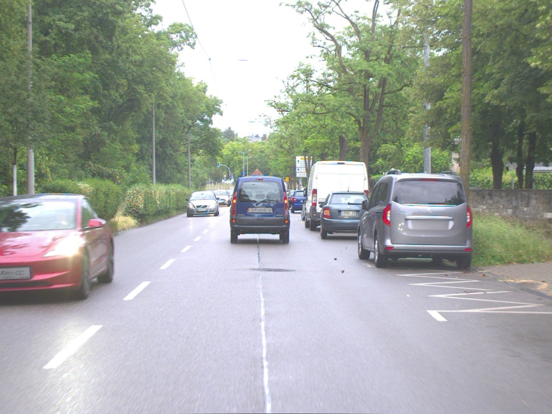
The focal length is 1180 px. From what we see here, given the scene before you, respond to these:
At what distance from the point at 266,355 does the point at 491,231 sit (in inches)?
553

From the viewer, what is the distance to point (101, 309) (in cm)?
1456

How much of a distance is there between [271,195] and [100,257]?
14951 mm

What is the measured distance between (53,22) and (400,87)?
20.4 metres

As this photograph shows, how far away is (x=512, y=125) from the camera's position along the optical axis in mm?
39954

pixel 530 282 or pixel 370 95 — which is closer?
pixel 530 282

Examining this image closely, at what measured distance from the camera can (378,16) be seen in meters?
59.4

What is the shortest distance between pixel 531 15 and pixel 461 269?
12.5 metres

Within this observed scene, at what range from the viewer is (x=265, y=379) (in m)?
9.35

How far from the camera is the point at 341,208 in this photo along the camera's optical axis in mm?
35089

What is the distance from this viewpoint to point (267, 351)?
10969mm

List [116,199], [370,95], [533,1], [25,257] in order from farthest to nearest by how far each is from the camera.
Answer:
[370,95], [116,199], [533,1], [25,257]

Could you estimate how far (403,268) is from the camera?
22.2 metres

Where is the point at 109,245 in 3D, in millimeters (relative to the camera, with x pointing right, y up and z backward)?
(-2458, -560, -17451)

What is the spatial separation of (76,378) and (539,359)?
4.19 meters

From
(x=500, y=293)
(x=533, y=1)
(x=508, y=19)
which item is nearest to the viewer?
(x=500, y=293)

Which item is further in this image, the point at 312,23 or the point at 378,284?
the point at 312,23

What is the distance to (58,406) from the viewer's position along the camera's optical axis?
26.6ft

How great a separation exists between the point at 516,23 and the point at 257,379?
961 inches

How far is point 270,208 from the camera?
31139 mm

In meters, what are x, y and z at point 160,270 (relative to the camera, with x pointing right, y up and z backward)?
(-2.09, -1.13, -21.27)

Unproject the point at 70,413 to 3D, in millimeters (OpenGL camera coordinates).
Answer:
(-1374, -1369, -7902)

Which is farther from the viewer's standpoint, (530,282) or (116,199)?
(116,199)
